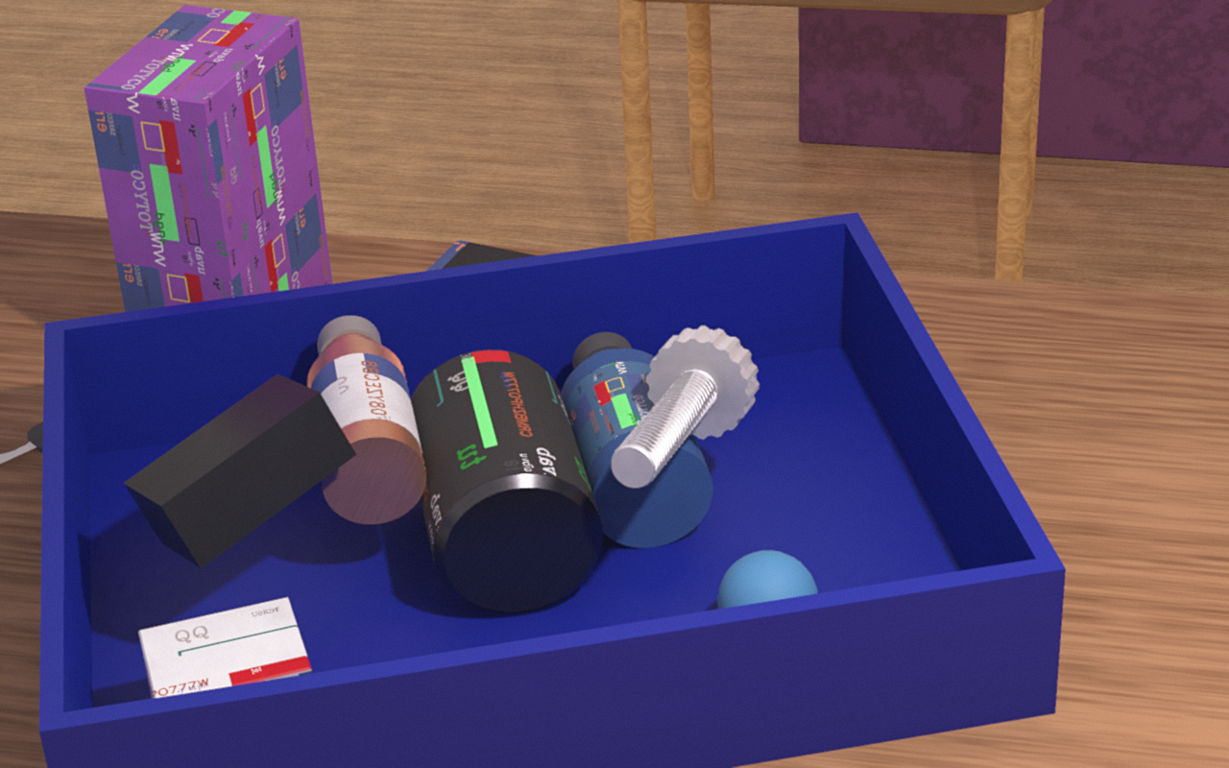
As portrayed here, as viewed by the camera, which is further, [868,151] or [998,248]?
[868,151]

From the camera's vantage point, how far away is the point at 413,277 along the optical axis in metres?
1.162

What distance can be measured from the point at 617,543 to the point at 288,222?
0.843 ft

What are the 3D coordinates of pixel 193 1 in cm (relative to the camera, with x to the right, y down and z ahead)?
(-60.7, -55.2, 346.5)

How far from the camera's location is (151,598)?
1077mm

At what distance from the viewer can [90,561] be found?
3.617ft

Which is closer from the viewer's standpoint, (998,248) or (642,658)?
(642,658)

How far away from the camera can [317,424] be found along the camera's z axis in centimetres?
101.0

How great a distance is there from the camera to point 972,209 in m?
2.848

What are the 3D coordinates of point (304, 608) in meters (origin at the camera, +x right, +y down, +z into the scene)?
(-0.137, 0.100, 1.066)

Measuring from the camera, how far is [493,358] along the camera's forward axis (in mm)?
1095

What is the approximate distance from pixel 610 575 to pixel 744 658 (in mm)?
146

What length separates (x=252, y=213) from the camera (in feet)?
3.860

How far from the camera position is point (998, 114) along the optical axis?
292.8 cm

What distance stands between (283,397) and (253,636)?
106mm

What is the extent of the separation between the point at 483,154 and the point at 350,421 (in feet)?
6.570

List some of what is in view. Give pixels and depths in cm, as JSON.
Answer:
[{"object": "can", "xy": [503, 484], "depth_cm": 101.5}, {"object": "bolt", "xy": [687, 400], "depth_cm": 103.7}]
